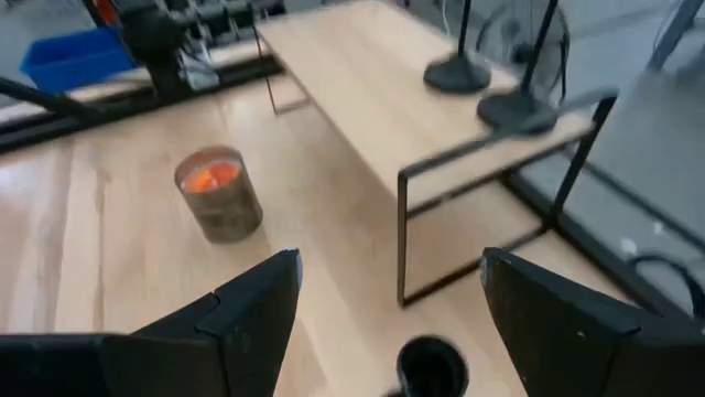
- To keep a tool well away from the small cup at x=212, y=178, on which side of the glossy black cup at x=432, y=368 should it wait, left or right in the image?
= right
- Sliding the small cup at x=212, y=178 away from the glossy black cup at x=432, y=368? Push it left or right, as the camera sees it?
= left
